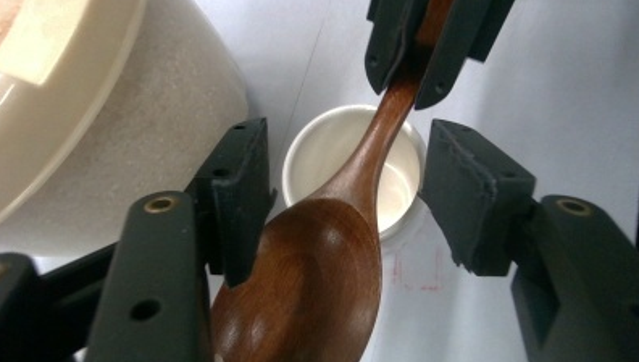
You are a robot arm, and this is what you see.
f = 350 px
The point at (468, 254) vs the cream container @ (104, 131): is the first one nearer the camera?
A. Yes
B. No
A.
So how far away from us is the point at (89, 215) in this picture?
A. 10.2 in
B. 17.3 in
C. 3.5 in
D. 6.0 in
D.
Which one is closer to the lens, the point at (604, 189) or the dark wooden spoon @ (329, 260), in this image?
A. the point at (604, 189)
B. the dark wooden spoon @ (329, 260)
B.
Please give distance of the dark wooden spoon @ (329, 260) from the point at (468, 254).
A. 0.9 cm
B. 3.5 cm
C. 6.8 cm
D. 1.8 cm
B.
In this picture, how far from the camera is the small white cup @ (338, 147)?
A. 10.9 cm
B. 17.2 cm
B.
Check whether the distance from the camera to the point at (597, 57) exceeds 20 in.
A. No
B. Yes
A.
